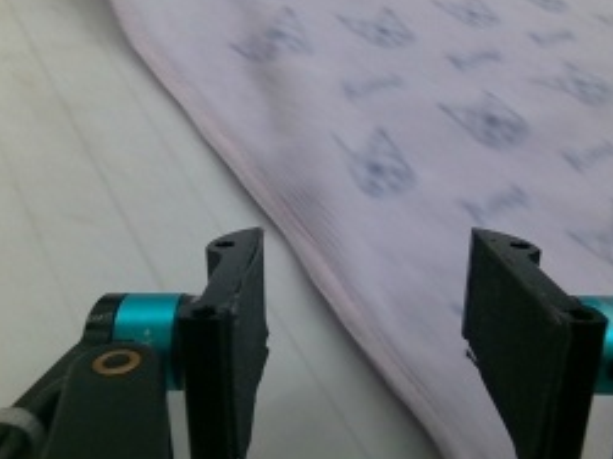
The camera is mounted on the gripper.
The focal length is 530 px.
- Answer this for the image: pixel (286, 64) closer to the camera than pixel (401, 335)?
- nope
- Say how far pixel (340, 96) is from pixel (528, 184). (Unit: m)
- 0.070 m
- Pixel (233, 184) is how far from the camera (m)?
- 0.150 m
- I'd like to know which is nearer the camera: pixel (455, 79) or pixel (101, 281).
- pixel (101, 281)
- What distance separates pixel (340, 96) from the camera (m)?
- 0.186 m
